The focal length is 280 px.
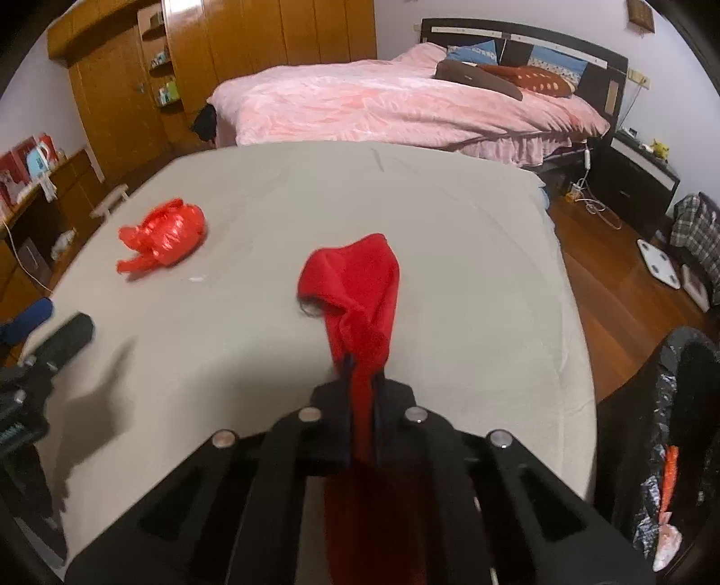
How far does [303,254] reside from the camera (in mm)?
185

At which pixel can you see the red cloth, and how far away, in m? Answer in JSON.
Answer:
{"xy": [355, 279], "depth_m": 0.155}

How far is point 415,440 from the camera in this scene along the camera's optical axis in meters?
0.070

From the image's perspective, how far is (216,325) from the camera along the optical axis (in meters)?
0.152

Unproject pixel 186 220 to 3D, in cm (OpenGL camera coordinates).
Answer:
(-13.8, 6.0, -18.1)

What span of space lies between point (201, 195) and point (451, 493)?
0.340 metres

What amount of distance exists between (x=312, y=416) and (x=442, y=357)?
76mm

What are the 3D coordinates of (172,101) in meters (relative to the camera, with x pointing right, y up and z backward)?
(-1.913, 1.976, -1.768)

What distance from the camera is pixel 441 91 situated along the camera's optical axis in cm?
55.5

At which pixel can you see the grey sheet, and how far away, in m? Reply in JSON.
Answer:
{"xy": [450, 251], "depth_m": 0.179}

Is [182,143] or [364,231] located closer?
[364,231]

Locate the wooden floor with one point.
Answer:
[607, 279]

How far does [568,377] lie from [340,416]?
12.5 centimetres

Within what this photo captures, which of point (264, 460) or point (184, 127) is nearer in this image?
point (264, 460)

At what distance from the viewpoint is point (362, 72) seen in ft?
3.019

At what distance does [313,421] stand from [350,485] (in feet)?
0.109

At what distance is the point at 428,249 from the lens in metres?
0.181

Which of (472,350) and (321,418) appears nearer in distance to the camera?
(321,418)

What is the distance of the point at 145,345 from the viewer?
143 mm

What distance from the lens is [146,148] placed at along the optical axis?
7.013 feet
